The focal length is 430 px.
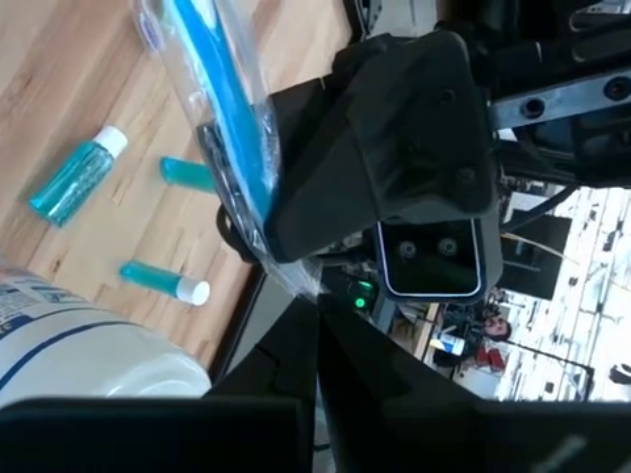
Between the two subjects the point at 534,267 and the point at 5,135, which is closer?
the point at 5,135

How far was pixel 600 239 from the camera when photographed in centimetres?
417.0

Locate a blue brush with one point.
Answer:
(212, 79)

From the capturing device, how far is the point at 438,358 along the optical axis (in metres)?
3.425

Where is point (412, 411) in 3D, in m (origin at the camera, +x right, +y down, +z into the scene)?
(0.011, 0.021, 0.052)

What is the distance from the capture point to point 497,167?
5.51 inches

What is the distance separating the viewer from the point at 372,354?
73 millimetres

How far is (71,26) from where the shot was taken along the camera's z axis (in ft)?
0.976

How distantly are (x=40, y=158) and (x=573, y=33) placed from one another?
0.327m

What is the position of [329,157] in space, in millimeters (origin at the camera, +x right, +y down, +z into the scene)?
(3, -21, 114)

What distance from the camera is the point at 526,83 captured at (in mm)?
139

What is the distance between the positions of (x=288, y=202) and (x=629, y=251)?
4829mm

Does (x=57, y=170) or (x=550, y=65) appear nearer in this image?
(x=550, y=65)

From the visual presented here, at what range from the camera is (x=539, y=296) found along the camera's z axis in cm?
342.6

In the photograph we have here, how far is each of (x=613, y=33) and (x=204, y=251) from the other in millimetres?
449

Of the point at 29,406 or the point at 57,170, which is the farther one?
the point at 57,170

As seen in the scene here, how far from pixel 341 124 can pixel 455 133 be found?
0.130 ft

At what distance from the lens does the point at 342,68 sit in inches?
6.06
